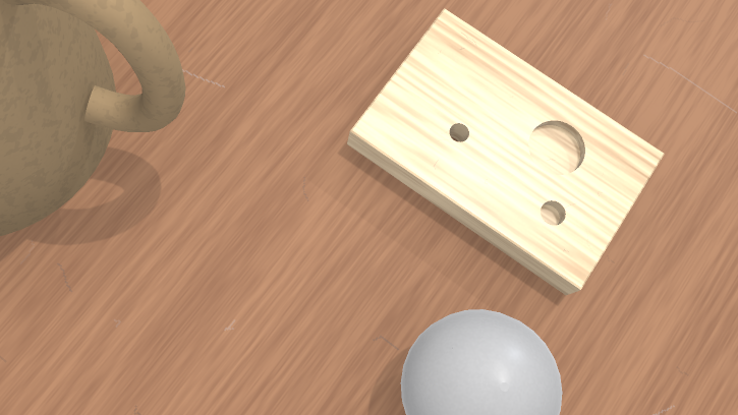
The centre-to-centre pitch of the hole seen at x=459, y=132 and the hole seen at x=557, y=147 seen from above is 1.2 in.
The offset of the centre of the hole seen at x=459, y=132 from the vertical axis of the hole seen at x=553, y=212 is 1.4 in.
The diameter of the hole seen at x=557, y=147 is 0.7 in.
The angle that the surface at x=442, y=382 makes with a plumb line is 50 degrees.
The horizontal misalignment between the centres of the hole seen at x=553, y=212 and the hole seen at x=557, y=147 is 0.8 in.
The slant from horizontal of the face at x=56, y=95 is 88 degrees.
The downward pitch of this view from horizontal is 72 degrees.
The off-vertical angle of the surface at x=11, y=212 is 3 degrees.
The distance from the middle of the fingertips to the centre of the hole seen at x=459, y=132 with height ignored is 3.8 in.
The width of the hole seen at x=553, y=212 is 0.3 in.
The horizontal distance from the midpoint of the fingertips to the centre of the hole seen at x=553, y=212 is 3.7 in.
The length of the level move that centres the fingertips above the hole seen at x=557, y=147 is 4.3 in.
